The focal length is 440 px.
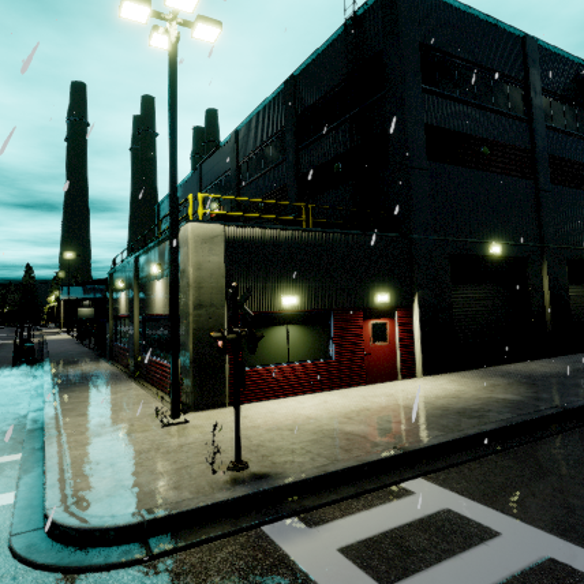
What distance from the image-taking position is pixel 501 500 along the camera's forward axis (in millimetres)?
6398

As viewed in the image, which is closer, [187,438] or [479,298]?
[187,438]

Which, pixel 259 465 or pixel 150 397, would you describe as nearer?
pixel 259 465

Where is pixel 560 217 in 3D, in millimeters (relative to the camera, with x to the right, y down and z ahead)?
(12737, -3588, 20392)

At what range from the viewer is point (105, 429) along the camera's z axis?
10.0 meters

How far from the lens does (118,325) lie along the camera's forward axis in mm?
24576

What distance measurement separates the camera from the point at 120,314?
75.2 ft

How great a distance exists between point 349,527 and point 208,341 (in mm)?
6656

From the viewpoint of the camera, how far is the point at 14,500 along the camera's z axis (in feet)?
22.8

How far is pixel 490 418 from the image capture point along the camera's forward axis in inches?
382

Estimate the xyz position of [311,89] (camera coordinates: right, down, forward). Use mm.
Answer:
(1010, -10254, 21319)

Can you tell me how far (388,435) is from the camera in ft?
28.6

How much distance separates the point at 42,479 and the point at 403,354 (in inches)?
433

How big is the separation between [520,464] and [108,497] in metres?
6.65

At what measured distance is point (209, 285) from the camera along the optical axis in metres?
11.6

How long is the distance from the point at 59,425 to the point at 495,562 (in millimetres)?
9402

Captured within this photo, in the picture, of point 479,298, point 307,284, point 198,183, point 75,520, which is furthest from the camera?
point 198,183

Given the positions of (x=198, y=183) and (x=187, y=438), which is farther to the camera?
(x=198, y=183)

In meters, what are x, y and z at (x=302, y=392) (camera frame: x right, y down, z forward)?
(0.31, 2.90, 13.10)

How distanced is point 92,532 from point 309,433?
4561 mm

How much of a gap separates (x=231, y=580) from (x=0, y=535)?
337 cm

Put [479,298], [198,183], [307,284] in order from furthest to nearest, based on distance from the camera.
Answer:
[198,183], [479,298], [307,284]

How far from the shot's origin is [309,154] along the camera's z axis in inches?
852
